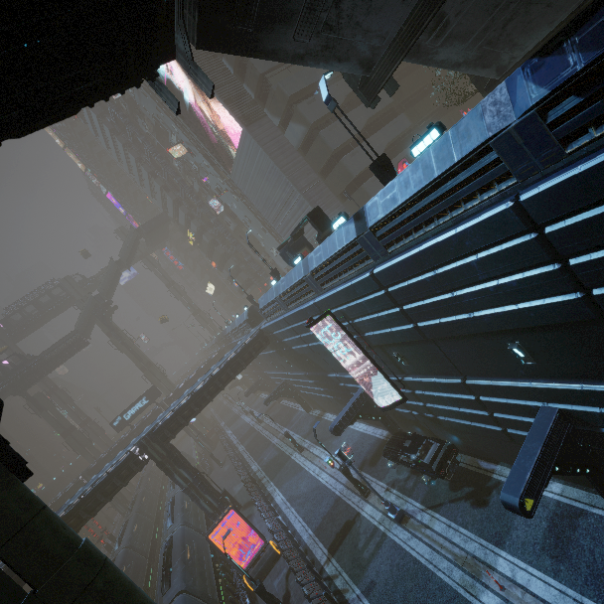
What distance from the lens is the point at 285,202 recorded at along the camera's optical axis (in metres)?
33.6

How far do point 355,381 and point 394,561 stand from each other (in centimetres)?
962

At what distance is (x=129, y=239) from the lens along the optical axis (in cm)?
5999

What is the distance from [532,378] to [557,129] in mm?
8072

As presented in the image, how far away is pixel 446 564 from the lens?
554 inches

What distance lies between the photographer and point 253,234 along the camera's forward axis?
4787 centimetres

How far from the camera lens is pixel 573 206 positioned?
6.39 meters

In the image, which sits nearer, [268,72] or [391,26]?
[391,26]

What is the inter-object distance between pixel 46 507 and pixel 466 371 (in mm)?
13651

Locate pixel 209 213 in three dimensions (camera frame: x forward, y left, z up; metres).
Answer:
(49.74, 14.51, 14.00)

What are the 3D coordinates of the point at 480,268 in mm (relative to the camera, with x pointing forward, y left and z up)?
(8939, -5069, 956)

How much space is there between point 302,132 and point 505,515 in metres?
30.9

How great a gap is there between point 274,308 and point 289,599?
17907 millimetres

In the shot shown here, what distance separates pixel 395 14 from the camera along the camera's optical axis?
8.94 metres

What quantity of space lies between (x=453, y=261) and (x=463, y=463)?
1338 centimetres

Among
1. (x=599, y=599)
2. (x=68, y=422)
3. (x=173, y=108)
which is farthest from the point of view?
(x=68, y=422)

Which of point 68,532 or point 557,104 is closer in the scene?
point 557,104

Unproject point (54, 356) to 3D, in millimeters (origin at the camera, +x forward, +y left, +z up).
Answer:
(52669, 40446, -8768)

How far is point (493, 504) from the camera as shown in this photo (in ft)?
48.0

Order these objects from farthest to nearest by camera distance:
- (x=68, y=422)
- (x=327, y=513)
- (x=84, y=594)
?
1. (x=68, y=422)
2. (x=327, y=513)
3. (x=84, y=594)

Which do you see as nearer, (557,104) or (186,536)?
(557,104)

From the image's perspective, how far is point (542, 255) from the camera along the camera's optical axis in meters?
7.49

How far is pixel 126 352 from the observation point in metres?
61.0
